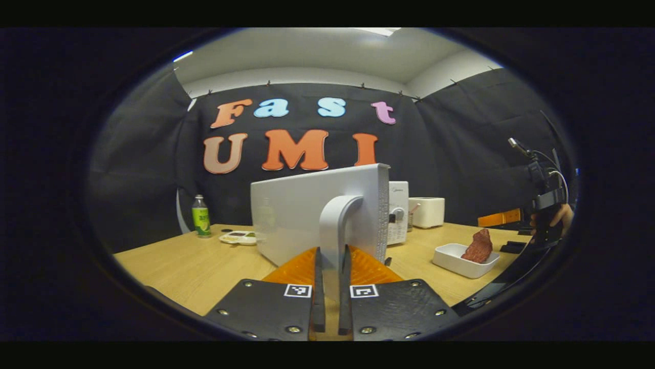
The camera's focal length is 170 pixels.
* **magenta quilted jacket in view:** NO
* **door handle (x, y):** [335, 226]
